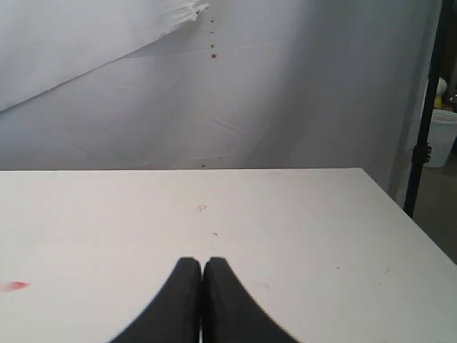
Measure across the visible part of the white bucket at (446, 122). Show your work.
Real size: about 37.4 cm
Edges: (438, 167), (450, 111)
Size in the image = sqrt((450 - 438)^2 + (167 - 111)^2) = 57 px
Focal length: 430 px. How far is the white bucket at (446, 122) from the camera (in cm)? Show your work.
Distance = focal length * real size / size in the image = 430 * 37.4 / 57 = 282.1 cm
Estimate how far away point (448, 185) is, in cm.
245.6
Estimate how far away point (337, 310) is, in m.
0.414
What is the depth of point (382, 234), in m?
0.540
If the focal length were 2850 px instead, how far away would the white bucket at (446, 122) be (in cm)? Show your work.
Distance = focal length * real size / size in the image = 2850 * 37.4 / 57 = 1870.0 cm
